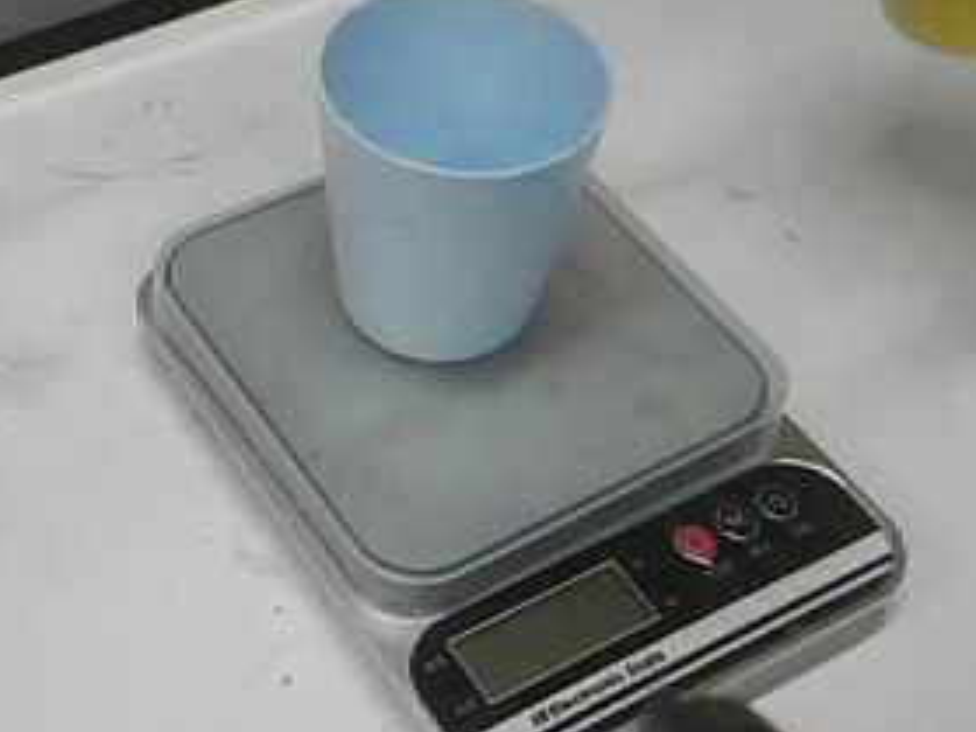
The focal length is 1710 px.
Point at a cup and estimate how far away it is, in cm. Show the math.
Pixel: (460, 92)
Opposite edges: (327, 171), (585, 171)
Size in the image = 585 - 327 = 258 px
Real size ≈ 6.5 cm
Distance = focal length × real size / size in the image = 1710 × 6.5 / 258 = 43.1 cm
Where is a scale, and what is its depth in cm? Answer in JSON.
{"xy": [571, 527], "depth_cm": 45.1}
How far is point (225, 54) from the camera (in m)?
0.63
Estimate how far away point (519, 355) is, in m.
0.48
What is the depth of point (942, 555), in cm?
49.0
